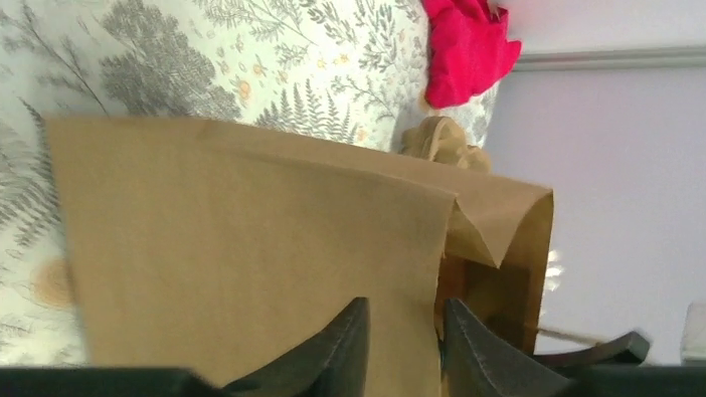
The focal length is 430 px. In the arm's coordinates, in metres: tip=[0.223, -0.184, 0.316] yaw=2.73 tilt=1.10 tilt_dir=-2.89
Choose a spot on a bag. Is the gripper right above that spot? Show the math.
Bag: at (241, 225)
Spot straight below the gripper: (66, 207)
Error right in the image ≈ 0.023 m
Error up in the image ≈ 0.005 m, ignoring height (the point only appears below the landing spot because of the viewpoint)
Image right, in the arm's axes = (cos(yaw), sin(yaw)) = (cos(2.73), sin(2.73)) = (-0.916, 0.400)
Image up, in the arm's axes = (-sin(yaw), cos(yaw)) = (-0.400, -0.916)
Move = error right × image right + error up × image up = 0.023 × (-0.916, 0.400) + 0.005 × (-0.400, -0.916) = (-0.023, 0.005) m
Goal = tip + move = (0.223, -0.184) + (-0.023, 0.005) = (0.200, -0.179) m
Length of the move = √((-0.023)² + 0.005²) = 0.024 m
Lined up (within 0.02 m)? 0.024 ≥ 0.02, so no
